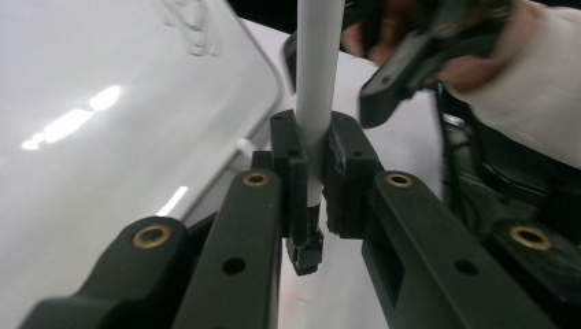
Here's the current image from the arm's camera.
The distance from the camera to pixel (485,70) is 8.3 inches.
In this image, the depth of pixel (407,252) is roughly 2.4 inches.
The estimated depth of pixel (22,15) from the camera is 6.6 inches.
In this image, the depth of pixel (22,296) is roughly 5.4 inches.
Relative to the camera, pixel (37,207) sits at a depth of 5.9 inches.
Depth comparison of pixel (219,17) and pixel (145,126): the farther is pixel (219,17).
